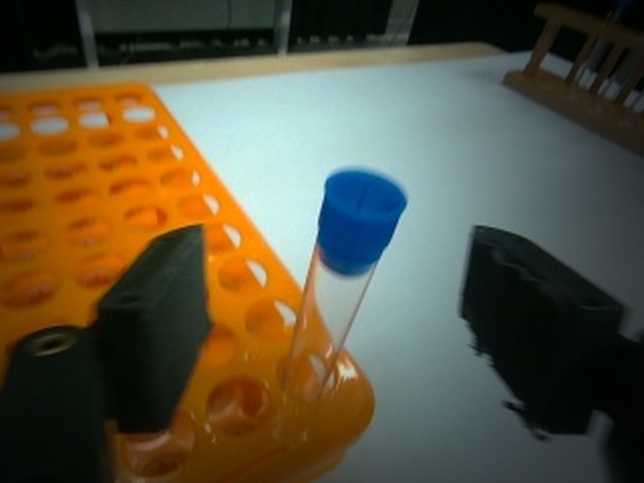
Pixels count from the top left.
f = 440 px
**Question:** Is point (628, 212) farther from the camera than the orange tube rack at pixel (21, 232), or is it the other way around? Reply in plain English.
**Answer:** Point (628, 212) lies farther out.

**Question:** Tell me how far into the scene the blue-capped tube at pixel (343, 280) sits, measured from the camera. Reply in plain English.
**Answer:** Its depth is about 9.6cm.

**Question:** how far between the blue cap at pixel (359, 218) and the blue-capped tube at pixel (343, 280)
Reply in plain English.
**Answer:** 1.9cm

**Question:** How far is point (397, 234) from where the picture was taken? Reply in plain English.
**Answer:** I'd say 27.5cm.

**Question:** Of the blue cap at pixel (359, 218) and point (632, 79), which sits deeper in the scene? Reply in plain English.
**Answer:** It's point (632, 79).

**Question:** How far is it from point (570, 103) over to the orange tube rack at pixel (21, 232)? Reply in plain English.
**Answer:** Approximately 50.1cm.

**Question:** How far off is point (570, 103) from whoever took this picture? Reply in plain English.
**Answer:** Looks like 46.5cm.

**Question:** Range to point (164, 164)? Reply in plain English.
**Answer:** The camera is 20.8cm from point (164, 164).

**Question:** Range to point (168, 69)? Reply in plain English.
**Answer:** It's 45.4cm away.

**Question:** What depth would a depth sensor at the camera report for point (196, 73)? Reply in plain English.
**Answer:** Maybe 45.4cm.

